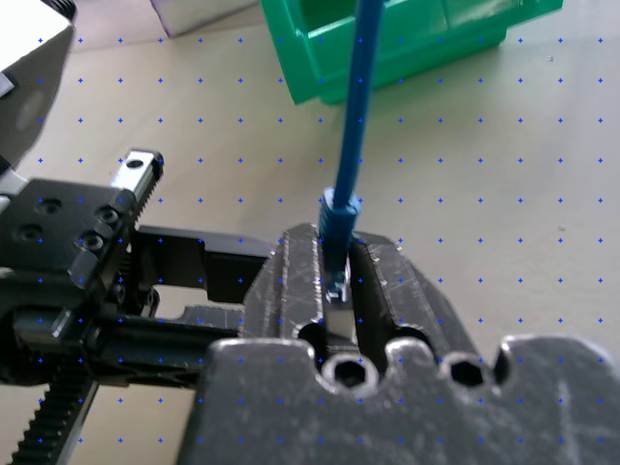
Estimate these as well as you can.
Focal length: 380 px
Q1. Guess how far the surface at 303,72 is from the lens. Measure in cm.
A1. 16.0

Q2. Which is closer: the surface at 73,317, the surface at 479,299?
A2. surface at 73,317

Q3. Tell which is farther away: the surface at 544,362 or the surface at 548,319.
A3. surface at 548,319

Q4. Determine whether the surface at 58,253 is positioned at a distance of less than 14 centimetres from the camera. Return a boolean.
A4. True

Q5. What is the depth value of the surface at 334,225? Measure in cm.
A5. 8.4

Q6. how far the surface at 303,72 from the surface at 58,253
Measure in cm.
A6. 11.5

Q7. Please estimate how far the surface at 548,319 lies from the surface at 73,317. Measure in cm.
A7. 13.2

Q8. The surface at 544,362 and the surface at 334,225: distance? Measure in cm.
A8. 4.5

